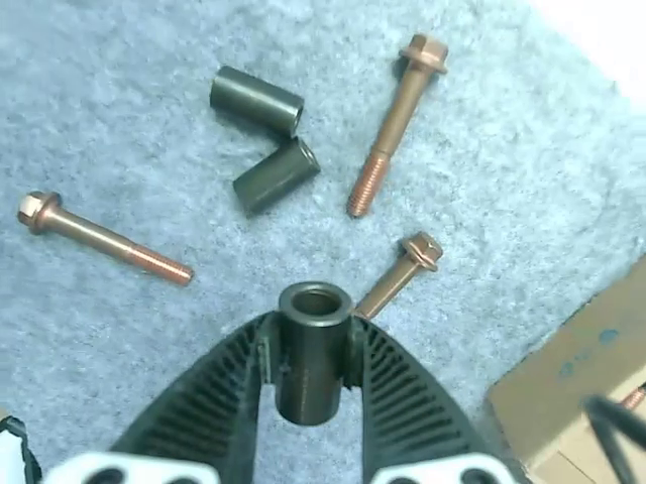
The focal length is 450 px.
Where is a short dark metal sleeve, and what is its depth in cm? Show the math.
Location: (238, 93)
Edge pixels: (212, 83), (299, 117)
Size in pixels = √((299 - 212)² + (117 - 83)²) = 93 px
True size ≈ 3.6 cm
Distance from the camera = focal length × true size / size in pixels = 450 × 3.6 / 93 = 17.4 cm
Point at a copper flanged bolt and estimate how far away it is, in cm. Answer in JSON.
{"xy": [427, 52], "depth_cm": 17.1}
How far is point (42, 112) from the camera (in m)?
0.195
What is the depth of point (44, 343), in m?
0.228
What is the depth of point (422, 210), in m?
0.206
